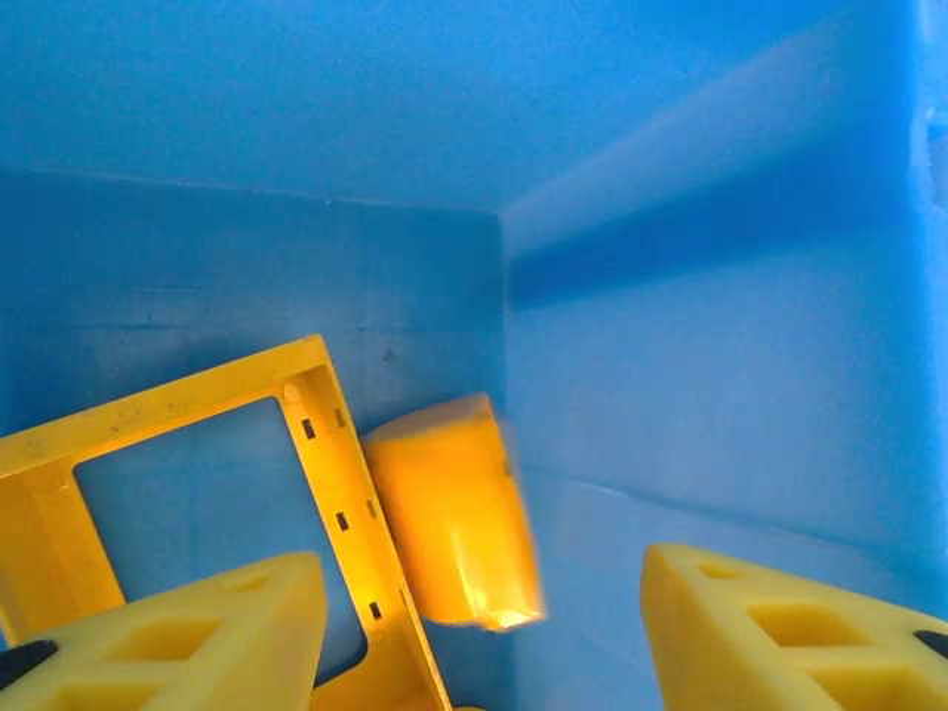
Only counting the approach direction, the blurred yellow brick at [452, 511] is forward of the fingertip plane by 0.03 meters.
